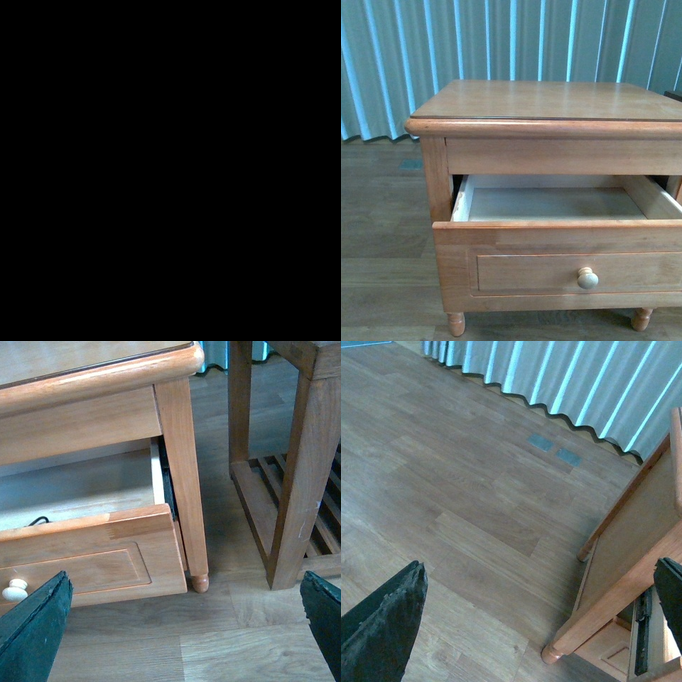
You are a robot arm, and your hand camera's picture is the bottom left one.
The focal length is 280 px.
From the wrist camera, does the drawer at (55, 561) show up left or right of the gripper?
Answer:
left
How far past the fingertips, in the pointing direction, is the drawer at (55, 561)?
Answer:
0.154 m
